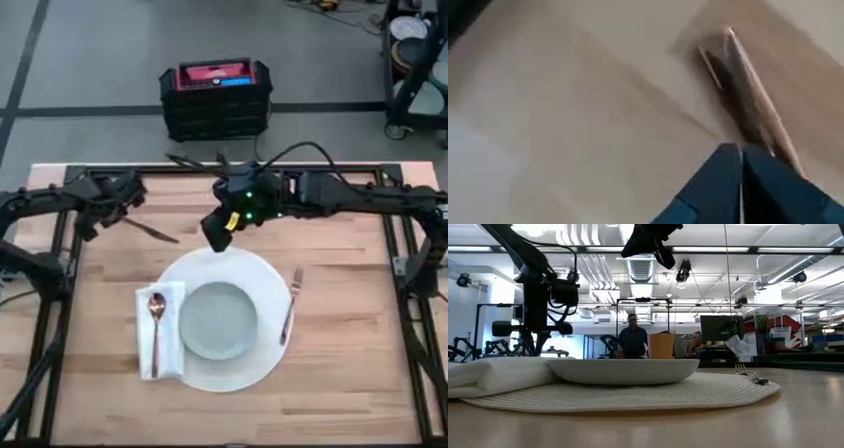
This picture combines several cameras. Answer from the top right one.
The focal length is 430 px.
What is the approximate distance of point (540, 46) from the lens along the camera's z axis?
0.15 meters

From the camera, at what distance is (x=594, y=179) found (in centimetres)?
14.6

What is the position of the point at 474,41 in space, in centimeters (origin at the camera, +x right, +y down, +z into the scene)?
(-5.5, -2.3, 14.6)

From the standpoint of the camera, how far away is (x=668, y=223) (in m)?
0.07

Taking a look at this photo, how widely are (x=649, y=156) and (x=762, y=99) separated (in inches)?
1.68

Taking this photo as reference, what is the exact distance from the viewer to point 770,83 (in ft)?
0.47

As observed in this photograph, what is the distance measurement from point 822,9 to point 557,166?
10.6 centimetres

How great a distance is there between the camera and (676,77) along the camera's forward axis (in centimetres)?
14.5

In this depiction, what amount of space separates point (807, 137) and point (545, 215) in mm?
92

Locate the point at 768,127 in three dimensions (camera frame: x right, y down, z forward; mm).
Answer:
(42, 5, 143)

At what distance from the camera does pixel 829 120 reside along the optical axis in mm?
143

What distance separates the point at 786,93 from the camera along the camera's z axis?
0.14m

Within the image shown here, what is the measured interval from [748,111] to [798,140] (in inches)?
0.81

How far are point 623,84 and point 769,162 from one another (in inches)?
2.64

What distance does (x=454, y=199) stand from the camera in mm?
147

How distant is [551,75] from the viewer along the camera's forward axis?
0.15 metres

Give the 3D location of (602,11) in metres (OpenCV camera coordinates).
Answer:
(-0.014, -0.034, 0.145)
